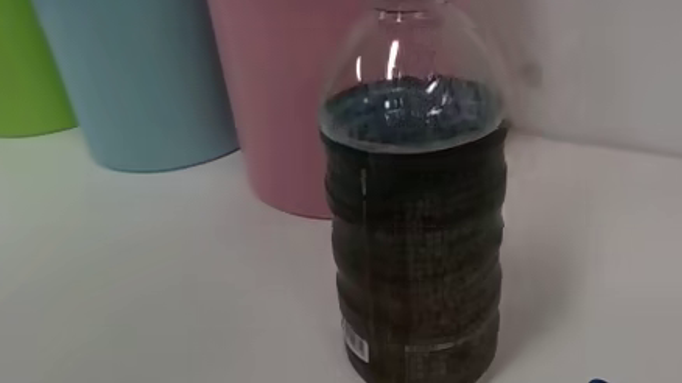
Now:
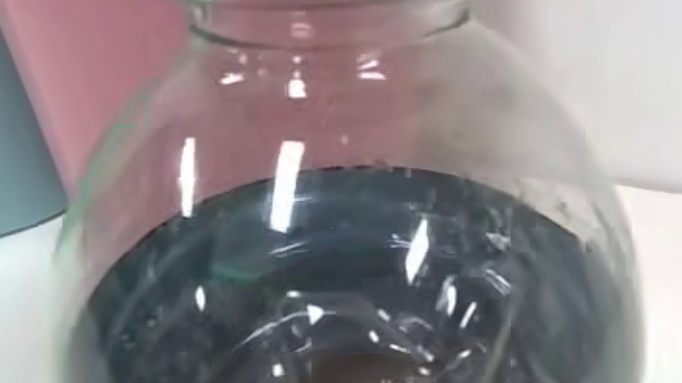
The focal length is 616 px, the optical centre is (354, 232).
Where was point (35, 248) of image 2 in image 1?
[207, 173]
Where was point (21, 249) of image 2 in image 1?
[198, 173]
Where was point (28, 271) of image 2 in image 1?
[204, 185]
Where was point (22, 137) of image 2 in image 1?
[205, 101]
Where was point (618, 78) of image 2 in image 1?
[605, 68]
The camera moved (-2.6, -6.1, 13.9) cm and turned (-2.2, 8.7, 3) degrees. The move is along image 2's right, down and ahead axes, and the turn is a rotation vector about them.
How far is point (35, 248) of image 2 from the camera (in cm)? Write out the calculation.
In image 1: (207, 173)
Lens distortion: small
Without the rotation = (207, 173) rotated by (2.2, -8.7, -3) degrees = (99, 156)
Parallax in y = 156 - 248 = -92 px
Pixels from centre = 156 - 232 = -76 px
Depth = (focal length · move down - pixels from centre · move ahead) / parallax = (616 · (-6.1) - (-76) · 13.9) / (-92) = (-3757.6 - (-1056.4)) / (-92) = -2701.2 / (-92) = 29.4 cm
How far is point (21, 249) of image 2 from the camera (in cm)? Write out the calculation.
In image 1: (198, 173)
Lens distortion: small
Without the rotation = (198, 173) rotated by (2.2, -8.7, -3) degrees = (89, 157)
Parallax in y = 157 - 249 = -92 px
Pixels from centre = 157 - 232 = -75 px
Depth = (focal length · move down - pixels from centre · move ahead) / parallax = (616 · (-6.1) - (-75) · 13.9) / (-92) = (-3757.6 - (-1042.5)) / (-92) = -2715.1 / (-92) = 29.5 cm
